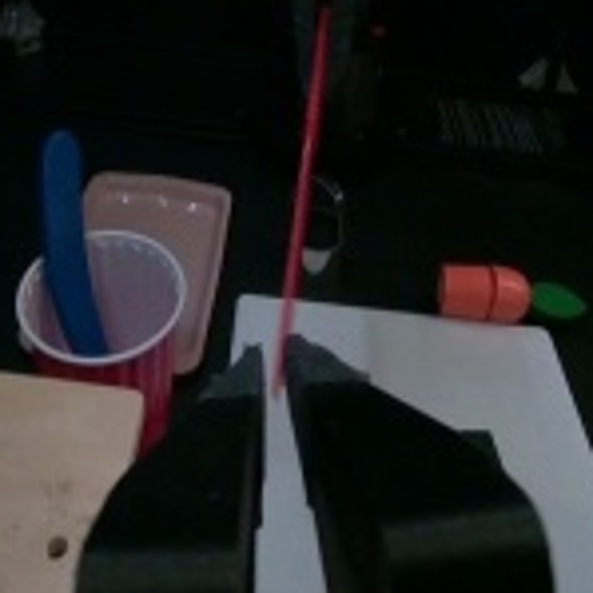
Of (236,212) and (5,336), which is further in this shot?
(236,212)

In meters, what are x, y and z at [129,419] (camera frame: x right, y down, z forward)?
(-0.084, 0.046, 0.306)

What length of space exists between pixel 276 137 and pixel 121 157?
174mm

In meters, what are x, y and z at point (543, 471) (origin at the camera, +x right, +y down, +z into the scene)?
(0.184, 0.098, 0.470)

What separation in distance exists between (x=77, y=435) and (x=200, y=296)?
0.827ft

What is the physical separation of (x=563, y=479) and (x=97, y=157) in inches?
20.06

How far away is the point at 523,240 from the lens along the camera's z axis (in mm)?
647

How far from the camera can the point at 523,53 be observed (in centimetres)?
81.1

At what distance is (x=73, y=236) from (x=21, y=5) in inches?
21.28

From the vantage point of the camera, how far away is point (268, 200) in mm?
643

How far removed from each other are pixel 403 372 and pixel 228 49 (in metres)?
0.46

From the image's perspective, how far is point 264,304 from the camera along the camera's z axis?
0.55 metres

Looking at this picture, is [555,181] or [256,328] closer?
[256,328]

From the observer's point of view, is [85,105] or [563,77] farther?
[563,77]

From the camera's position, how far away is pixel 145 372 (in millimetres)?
371

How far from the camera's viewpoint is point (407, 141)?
733 millimetres

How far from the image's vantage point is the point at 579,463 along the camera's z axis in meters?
0.48

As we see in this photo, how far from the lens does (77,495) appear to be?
0.28 metres

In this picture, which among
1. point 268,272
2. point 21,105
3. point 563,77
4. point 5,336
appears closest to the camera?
point 5,336

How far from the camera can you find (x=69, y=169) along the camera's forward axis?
1.202 feet

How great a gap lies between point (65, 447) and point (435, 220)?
1.503ft

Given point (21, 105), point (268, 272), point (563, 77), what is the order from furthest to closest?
point (563, 77), point (21, 105), point (268, 272)

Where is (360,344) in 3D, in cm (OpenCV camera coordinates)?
(5.4, 3.0, 52.9)
